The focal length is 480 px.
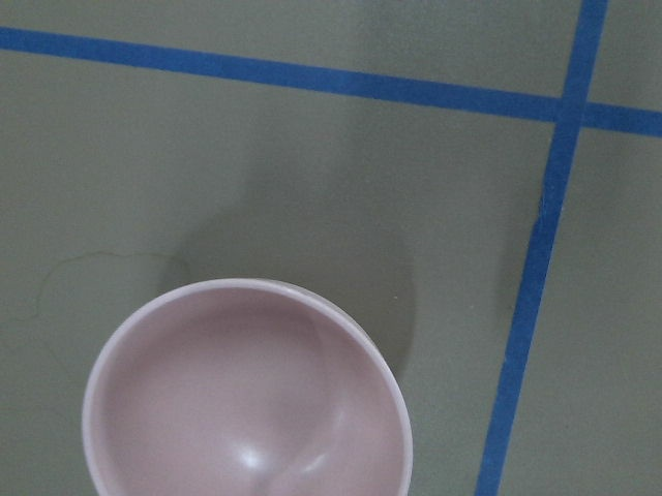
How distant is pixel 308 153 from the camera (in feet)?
0.694

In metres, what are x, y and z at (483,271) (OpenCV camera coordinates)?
(0.067, 0.011, 0.209)

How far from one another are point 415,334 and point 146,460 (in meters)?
0.126

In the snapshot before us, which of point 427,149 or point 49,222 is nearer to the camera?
point 427,149

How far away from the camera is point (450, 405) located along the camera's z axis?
219 mm

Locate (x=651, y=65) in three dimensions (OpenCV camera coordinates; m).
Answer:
(0.129, -0.073, 0.191)

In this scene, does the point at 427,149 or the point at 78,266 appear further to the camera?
the point at 78,266

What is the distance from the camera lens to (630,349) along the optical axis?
20.6 cm

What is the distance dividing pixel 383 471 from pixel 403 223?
101 mm

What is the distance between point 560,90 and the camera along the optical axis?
0.196 metres

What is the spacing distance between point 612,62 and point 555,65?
22 millimetres

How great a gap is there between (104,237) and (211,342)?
0.073 m

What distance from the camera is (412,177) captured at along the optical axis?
8.18 inches

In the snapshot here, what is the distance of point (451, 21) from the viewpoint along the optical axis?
19.8 centimetres

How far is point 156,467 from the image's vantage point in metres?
0.199

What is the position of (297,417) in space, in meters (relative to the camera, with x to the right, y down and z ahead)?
(-0.016, 0.080, 0.222)

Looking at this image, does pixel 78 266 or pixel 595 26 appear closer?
pixel 595 26

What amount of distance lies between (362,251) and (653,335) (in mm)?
130

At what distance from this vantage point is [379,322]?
0.218 metres

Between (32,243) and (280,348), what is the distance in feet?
0.434

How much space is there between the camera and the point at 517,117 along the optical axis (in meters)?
0.200
